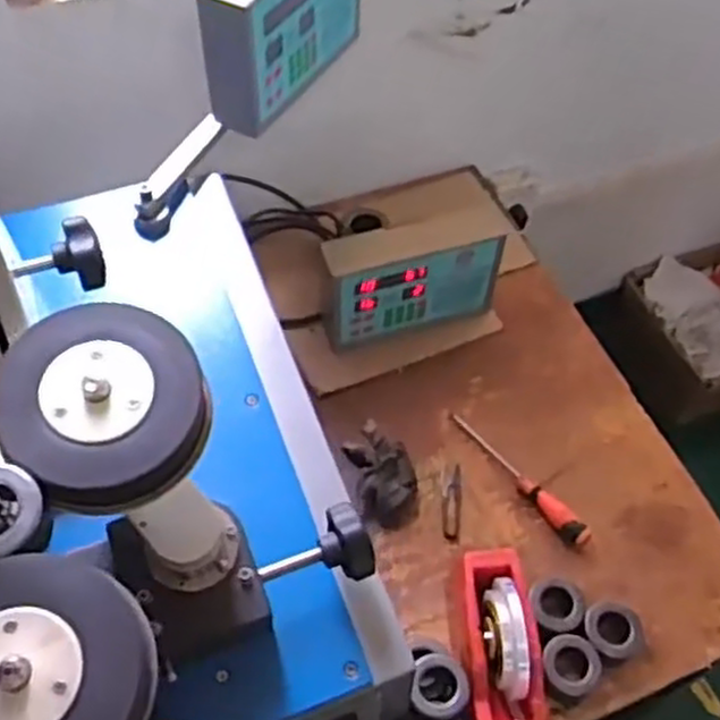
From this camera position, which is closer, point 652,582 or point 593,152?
point 652,582

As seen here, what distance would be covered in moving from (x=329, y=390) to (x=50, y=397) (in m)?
0.555

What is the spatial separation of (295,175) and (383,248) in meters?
0.184

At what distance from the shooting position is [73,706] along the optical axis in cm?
46.5

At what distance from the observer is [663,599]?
934 mm

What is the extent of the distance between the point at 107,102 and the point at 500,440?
62.5 centimetres

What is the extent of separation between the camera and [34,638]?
47.4 centimetres

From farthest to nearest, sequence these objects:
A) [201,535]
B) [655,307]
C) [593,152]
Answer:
[655,307] > [593,152] > [201,535]

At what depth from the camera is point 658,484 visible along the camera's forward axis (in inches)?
39.47

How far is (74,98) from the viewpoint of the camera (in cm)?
97.3

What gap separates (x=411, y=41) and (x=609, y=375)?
50.5 centimetres

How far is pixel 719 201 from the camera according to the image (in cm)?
168.2

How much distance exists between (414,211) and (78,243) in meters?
0.553

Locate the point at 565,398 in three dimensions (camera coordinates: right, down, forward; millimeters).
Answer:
(267, 50, 1075)

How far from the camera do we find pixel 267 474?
0.772 metres

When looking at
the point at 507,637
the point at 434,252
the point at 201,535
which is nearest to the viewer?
the point at 201,535

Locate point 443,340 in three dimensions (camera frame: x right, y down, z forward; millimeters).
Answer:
(112, -26, 1110)

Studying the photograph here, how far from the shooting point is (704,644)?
0.906 m

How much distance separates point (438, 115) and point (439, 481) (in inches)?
21.22

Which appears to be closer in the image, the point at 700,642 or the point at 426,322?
the point at 700,642

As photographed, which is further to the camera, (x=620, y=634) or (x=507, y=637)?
(x=620, y=634)

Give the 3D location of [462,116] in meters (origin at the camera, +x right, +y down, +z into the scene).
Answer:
(0.152, -0.361, 1.231)

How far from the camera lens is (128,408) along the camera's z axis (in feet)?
1.785
